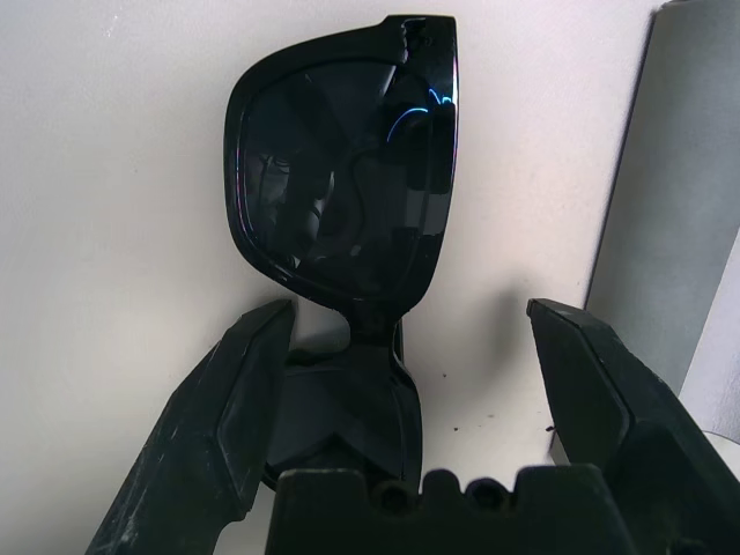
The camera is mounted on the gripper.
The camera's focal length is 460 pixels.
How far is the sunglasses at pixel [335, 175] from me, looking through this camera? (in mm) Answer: 104mm
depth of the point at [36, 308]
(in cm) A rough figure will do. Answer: 11cm
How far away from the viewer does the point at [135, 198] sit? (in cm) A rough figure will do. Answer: 11cm
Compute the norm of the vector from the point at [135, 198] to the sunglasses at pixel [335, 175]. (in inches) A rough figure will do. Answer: 2in
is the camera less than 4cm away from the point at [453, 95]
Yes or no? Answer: no
